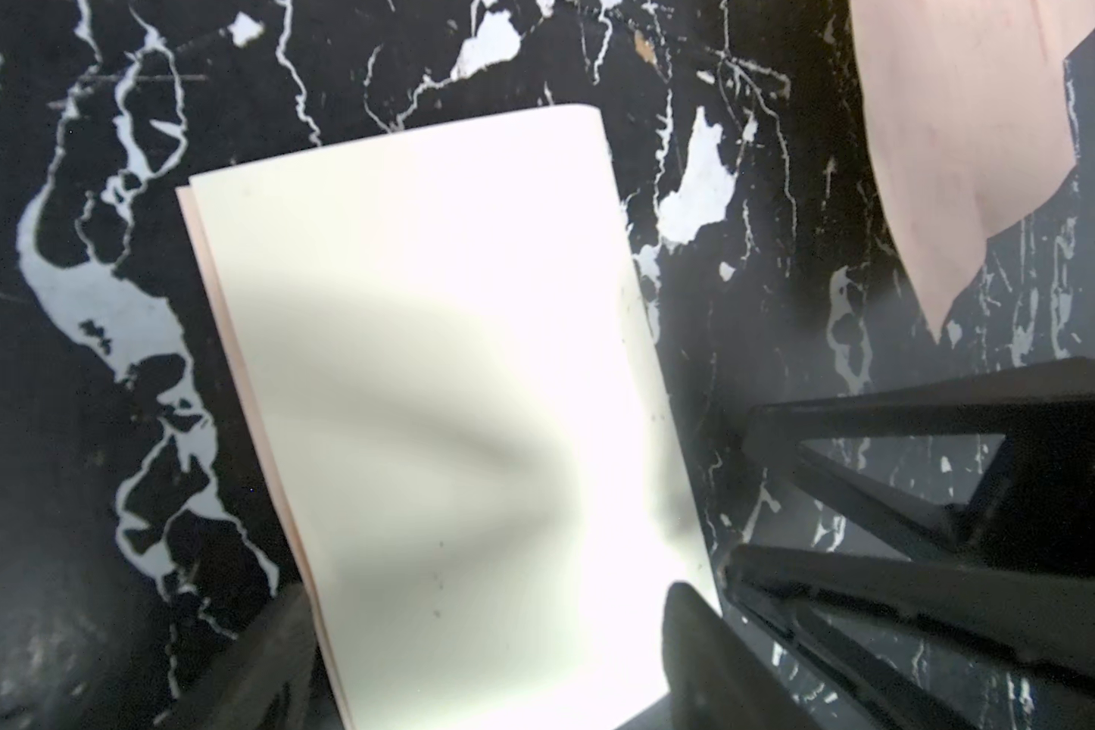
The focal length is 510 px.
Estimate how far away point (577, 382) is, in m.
0.13
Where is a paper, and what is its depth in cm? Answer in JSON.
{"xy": [426, 298], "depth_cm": 11.7}
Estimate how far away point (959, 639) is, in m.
0.09
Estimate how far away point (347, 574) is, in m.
0.11
